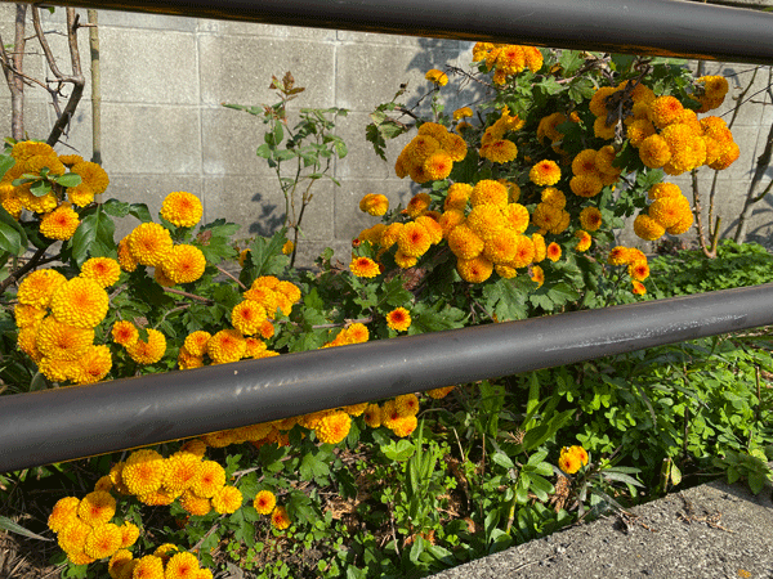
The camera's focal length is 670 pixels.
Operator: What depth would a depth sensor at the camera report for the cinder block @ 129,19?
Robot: 1562 mm
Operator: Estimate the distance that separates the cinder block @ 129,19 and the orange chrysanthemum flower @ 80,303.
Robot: 1180 mm
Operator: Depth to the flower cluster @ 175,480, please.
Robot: 720 mm
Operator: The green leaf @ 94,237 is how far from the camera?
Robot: 737 mm
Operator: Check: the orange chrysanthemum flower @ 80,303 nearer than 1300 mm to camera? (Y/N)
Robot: Y
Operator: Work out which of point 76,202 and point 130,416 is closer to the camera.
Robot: point 130,416
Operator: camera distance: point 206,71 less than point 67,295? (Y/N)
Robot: N
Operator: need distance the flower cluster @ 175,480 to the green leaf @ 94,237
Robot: 280 mm
